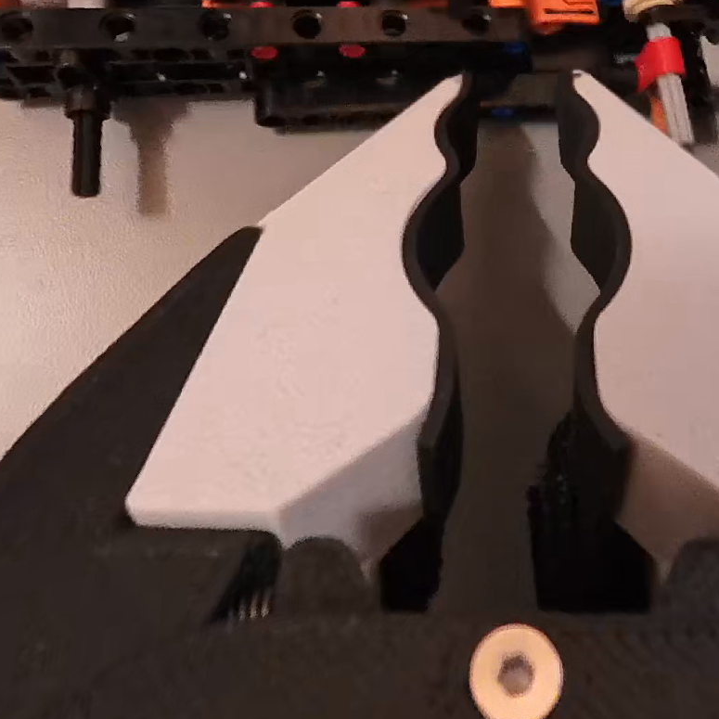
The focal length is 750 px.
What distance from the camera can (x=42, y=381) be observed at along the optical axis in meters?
0.161

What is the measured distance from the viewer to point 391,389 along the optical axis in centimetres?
7.8

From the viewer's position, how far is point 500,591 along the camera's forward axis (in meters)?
0.163

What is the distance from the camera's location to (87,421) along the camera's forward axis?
82mm

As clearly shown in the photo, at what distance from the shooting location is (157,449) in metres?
0.078
